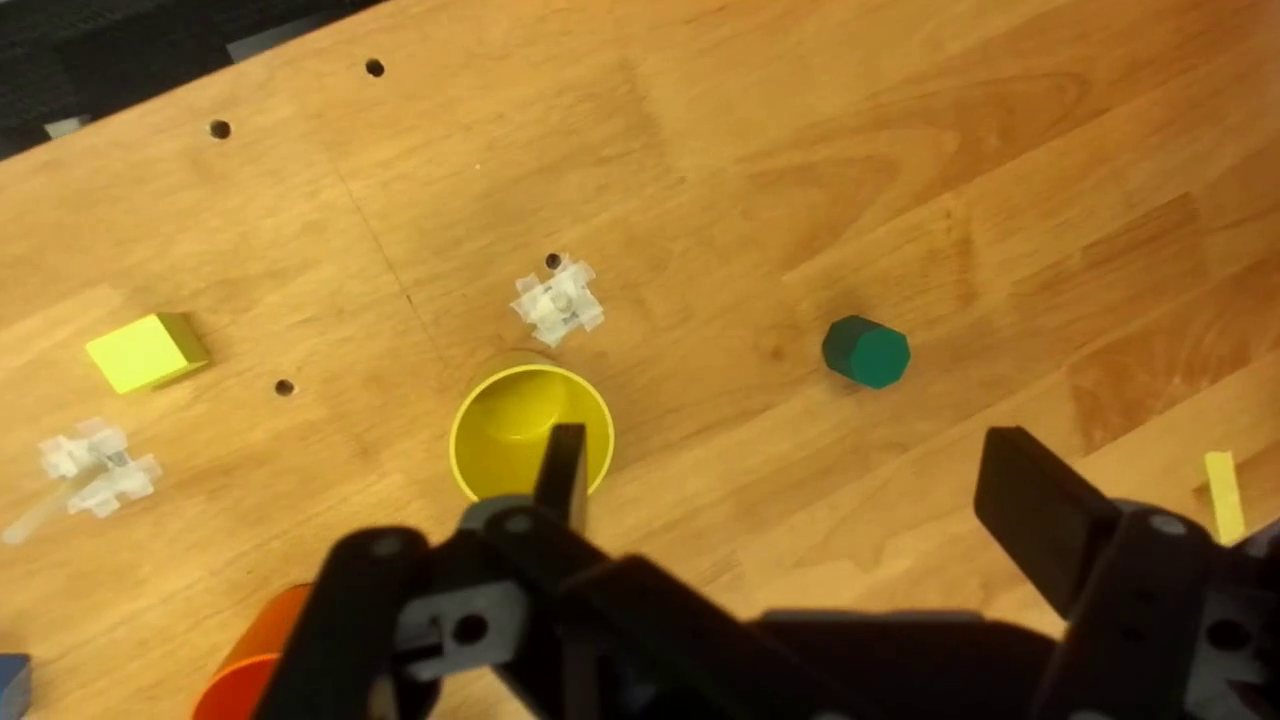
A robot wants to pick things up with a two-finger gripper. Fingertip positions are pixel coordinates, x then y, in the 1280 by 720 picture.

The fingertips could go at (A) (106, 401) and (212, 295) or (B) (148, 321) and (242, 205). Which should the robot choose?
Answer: A

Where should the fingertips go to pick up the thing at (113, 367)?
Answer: [[120, 282], [191, 404]]

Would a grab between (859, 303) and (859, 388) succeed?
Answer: Yes

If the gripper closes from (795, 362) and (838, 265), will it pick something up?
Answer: No

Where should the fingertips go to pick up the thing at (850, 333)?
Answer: [[835, 389], [872, 304]]

